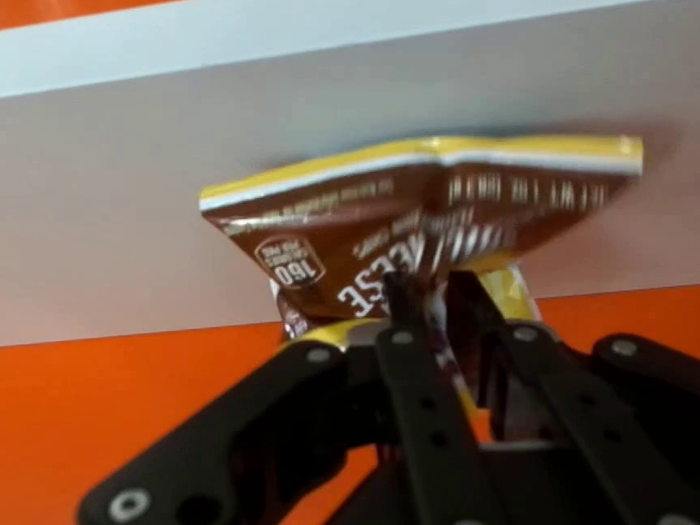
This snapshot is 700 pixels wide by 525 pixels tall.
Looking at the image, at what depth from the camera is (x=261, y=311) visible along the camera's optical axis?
31.7 centimetres

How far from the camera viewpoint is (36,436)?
12.97 inches

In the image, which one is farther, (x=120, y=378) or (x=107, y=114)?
(x=120, y=378)

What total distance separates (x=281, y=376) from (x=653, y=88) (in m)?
0.132

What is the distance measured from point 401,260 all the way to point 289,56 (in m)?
0.061

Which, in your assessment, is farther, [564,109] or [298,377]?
[564,109]

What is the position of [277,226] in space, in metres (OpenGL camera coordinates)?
(-0.020, 0.010, -0.158)

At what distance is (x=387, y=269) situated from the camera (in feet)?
0.537

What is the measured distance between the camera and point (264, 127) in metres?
0.171

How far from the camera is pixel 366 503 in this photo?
86 millimetres

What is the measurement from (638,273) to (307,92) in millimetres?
214

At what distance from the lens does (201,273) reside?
0.873ft

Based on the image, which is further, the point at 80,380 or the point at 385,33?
the point at 80,380

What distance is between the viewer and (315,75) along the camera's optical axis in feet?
0.501

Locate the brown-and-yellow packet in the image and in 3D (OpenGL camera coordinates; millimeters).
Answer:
(319, 238), at (-8, 6, -159)

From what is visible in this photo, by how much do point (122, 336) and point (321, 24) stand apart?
10.07 inches

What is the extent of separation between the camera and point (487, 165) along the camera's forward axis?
0.147m

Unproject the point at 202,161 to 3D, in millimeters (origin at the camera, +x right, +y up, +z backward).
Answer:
(-47, 32, -184)
